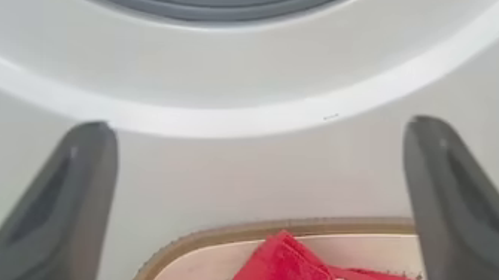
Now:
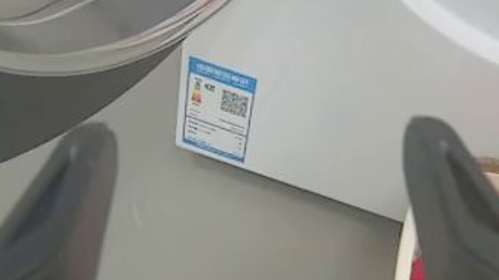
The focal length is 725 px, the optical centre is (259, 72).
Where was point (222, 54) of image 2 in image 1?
out of view
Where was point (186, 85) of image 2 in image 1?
out of view
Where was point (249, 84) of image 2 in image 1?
out of view
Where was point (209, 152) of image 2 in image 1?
out of view
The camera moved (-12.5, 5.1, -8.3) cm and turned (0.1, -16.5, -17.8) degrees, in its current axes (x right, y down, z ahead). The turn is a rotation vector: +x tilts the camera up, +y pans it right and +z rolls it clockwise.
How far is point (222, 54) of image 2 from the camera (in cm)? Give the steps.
In image 1: out of view, so can't triangulate
Estimated depth: about 65.0 cm
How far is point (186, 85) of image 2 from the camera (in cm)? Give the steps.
In image 1: out of view, so can't triangulate
Estimated depth: about 68.1 cm
